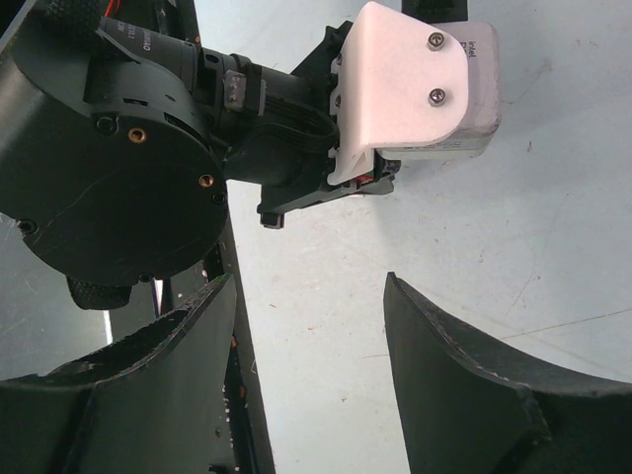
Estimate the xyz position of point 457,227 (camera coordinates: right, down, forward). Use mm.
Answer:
(101, -7, 305)

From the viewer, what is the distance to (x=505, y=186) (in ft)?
0.969

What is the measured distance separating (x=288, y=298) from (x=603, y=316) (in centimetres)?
22.0

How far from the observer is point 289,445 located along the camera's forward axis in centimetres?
34.1

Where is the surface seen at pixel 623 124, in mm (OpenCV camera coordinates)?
(197, -72, 272)

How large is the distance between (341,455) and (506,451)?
0.298m

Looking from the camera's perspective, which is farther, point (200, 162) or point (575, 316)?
point (575, 316)

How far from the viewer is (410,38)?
140mm

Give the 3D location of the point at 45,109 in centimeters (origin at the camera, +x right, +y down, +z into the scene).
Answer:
(-5.9, -2.8, 9.2)

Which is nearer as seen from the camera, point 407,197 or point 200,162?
point 200,162

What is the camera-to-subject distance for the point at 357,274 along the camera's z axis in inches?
13.01

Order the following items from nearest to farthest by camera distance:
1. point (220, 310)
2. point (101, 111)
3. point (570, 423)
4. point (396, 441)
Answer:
point (570, 423)
point (101, 111)
point (220, 310)
point (396, 441)

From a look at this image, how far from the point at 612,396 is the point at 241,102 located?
0.165m

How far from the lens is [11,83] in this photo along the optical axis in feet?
0.295

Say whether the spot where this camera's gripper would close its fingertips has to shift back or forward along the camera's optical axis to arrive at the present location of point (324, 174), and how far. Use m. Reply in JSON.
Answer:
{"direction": "forward", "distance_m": 0.039}

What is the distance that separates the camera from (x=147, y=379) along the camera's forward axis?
68mm

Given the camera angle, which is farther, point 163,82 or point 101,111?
point 163,82

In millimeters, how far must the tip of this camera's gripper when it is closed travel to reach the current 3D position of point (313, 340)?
202

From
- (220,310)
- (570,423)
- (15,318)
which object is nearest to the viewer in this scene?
(570,423)

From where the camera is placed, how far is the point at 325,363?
0.335 meters

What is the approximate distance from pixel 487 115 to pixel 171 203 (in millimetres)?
103

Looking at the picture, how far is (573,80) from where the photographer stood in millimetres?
284

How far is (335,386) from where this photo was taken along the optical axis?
330 millimetres

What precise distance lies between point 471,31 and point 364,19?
0.116 feet

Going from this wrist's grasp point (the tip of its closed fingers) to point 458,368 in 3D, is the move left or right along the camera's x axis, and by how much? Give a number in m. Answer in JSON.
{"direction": "right", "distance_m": 0.028}

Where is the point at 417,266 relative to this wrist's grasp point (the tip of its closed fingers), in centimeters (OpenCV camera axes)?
(7.7, 0.5, 16.4)

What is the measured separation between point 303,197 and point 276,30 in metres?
0.241
